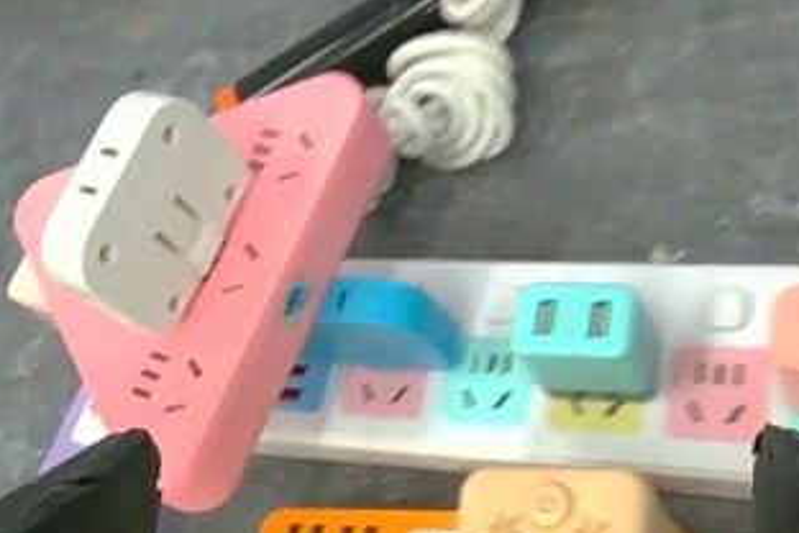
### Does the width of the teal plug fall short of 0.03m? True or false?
false

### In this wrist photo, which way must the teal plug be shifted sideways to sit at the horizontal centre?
left

